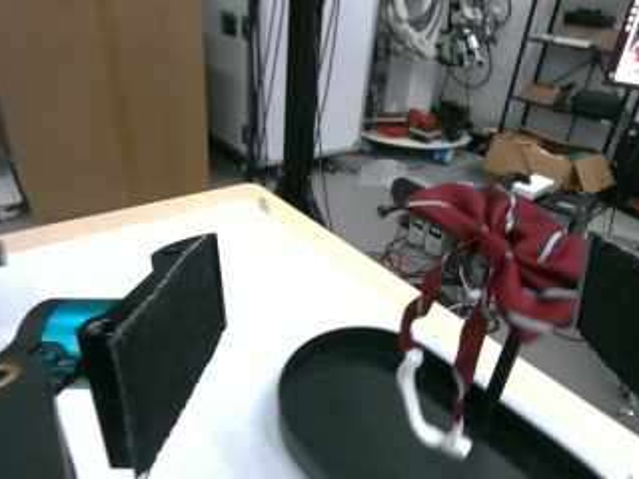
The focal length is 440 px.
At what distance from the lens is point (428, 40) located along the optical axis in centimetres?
271.7

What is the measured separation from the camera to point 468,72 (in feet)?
10.883

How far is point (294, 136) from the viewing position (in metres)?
1.496

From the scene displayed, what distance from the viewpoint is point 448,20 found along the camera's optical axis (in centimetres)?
288.5

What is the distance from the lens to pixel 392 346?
0.422 metres

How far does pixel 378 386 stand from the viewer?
0.396 metres

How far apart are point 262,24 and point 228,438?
4.974 ft

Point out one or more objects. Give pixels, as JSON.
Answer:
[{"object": "bow tie", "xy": [494, 240]}]

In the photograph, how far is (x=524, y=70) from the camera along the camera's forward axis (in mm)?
3024

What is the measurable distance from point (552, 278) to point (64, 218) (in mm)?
2021

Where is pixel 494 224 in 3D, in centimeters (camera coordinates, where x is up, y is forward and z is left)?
(0.9, 26.1, -10.9)

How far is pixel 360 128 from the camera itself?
2694mm

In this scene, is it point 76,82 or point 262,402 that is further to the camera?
point 76,82

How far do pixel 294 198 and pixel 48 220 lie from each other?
1.041m

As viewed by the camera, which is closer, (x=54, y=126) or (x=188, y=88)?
(x=54, y=126)

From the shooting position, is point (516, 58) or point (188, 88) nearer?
point (188, 88)

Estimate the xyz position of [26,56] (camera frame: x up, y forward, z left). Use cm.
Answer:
(63.8, 158.7, 101.6)

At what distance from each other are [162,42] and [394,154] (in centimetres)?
174.5
